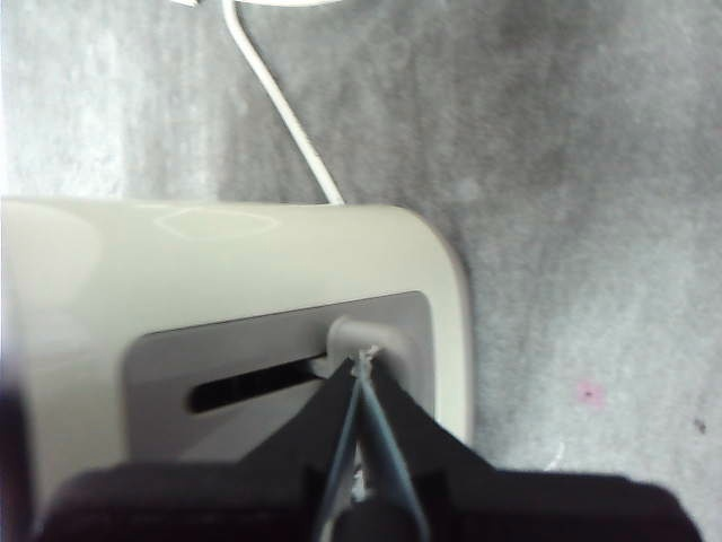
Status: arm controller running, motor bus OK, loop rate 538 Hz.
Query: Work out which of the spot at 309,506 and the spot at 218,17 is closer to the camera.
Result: The spot at 309,506.
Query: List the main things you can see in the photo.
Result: There is a toaster-like appliance with a lever and a slot, a thin cord, a grey surface and dark gripper fingers.
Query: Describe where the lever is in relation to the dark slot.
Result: The lever is at the right end of the dark slot.
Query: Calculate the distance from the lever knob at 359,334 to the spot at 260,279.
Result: 3.3 cm.
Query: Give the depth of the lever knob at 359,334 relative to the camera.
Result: 15.0 cm.
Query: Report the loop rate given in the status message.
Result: The loop rate is 538 Hz.
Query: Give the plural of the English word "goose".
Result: Geese
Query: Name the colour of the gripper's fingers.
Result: Black or very dark
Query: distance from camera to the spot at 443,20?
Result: 22.5 cm.
